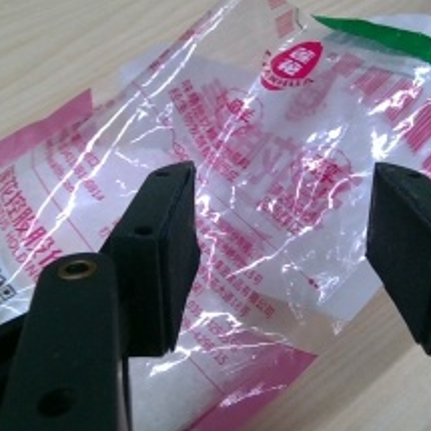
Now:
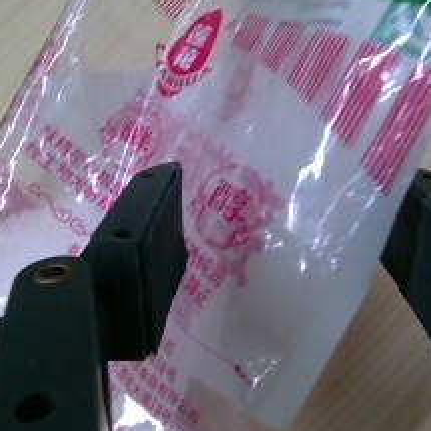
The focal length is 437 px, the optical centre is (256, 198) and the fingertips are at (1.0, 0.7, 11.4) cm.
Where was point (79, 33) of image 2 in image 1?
[224, 21]
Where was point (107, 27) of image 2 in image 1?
[241, 25]
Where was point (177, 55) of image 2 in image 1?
[281, 62]
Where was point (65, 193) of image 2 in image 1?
[185, 133]
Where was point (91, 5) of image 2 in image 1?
[238, 6]
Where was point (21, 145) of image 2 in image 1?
[164, 86]
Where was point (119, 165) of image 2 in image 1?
[223, 127]
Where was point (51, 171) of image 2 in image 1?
[181, 113]
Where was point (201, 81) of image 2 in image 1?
[303, 86]
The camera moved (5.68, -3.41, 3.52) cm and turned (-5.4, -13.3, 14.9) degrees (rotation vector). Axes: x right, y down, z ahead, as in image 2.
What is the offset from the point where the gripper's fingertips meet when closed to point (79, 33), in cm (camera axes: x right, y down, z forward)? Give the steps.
In image 1: (224, 21)
Lens distortion: small
Without the rotation = (224, 21) rotated by (5.4, 13.3, -14.9) degrees = (274, -27)
Shift in x = 274 - 79 = 195 px
Pixels from centre = 274 - 256 = 18 px
Depth = (focal length * move right - pixels from centre * move ahead) / shift = (437 * 5.68 - 18 * 3.52) / 195 = (2482.16 - 63.36) / 195 = 2418.8 / 195 = 12.4 cm
Right of the camera = (x - centre x) * depth / focal length = (79 - 256) * 12.4 / 437 = -5.0 cm
Down from the camera = (y - centre y) * depth / focal length = (33 - 198) * 12.4 / 437 = -4.7 cm
From the fingertips = (right, down, depth) - fingertips = (-5.0, -4.7, 12.4) - (1.0, 0.7, 11.4) = (-6.0, -5.4, 1.0) cm
If I closed now, would that point be between the fingertips? no
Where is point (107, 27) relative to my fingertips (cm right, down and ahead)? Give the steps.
In image 1: (241, 25)
Lens distortion: small
Without the rotation = (241, 25) rotated by (5.4, 13.3, -14.9) degrees = (292, -29)
Shift in x = 292 - 107 = 185 px
Pixels from centre = 292 - 256 = 36 px
Depth = (focal length * move right - pixels from centre * move ahead) / shift = (437 * 5.68 - 36 * 3.52) / 185 = (2482.16 - 126.72) / 185 = 2355.44 / 185 = 12.7 cm
Right of the camera = (x - centre x) * depth / focal length = (107 - 256) * 12.7 / 437 = -4.3 cm
Down from the camera = (y - centre y) * depth / focal length = (27 - 198) * 12.7 / 437 = -5.0 cm
From the fingertips = (right, down, depth) - fingertips = (-4.3, -5.0, 12.7) - (1.0, 0.7, 11.4) = (-5.3, -5.7, 1.3) cm
If I closed now, would that point be between the fingertips? no
